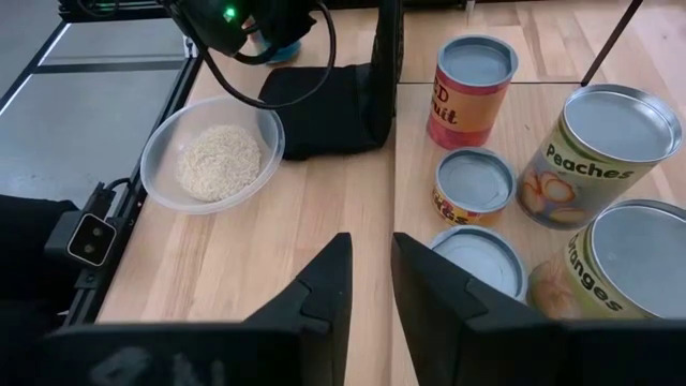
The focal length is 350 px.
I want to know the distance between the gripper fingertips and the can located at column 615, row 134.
20.9cm from the fingertips.
